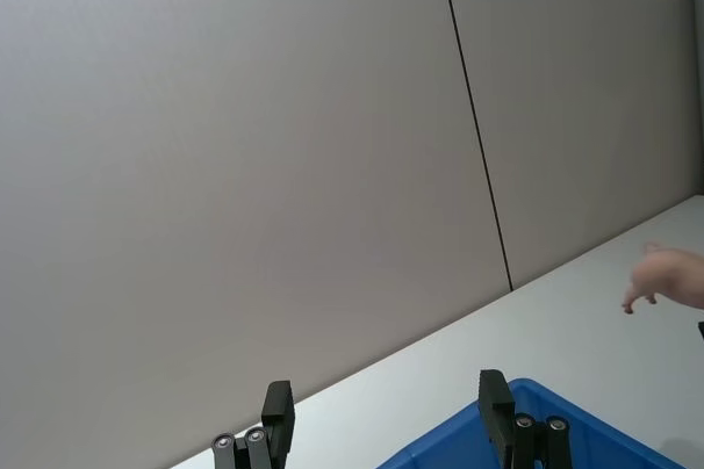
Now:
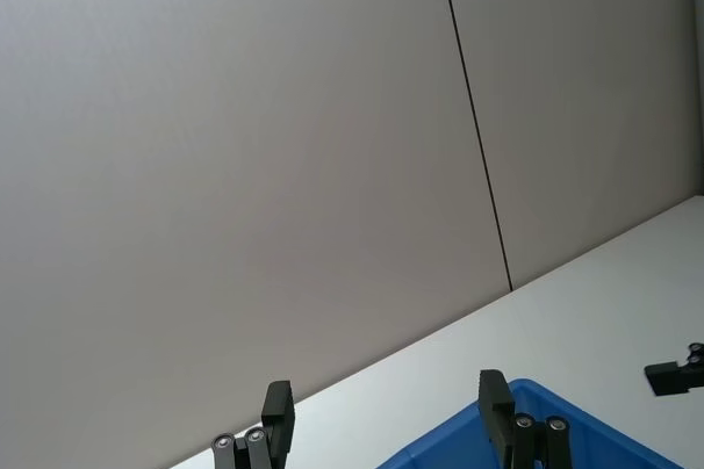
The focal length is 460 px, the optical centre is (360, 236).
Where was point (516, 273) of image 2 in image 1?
[516, 272]
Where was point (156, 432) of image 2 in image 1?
[156, 432]
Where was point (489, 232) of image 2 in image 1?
[489, 232]
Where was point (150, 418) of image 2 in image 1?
[150, 418]
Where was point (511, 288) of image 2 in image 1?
[511, 288]
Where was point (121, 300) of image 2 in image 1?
[121, 299]
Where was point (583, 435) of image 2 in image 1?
[584, 435]
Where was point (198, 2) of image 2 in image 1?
[197, 2]
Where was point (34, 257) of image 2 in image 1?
[33, 256]
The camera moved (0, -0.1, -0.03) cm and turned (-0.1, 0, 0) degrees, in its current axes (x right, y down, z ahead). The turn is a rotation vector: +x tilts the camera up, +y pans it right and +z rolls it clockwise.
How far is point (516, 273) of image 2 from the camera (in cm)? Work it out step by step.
In image 1: (516, 272)
Lens distortion: small
With the camera's turn undone = (516, 272) rotated by (0.1, 0, 0) degrees = (516, 271)
Parallax in y = 271 - 273 = -2 px, too small to triangulate
Depth ≈ 68.9 cm
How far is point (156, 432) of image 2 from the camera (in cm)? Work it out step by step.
In image 1: (156, 432)
Lens distortion: small
With the camera's turn undone = (156, 432) rotated by (0.1, 0, 0) degrees = (156, 431)
Parallax in y = 431 - 432 = -1 px, too small to triangulate
Depth ≈ 52.0 cm
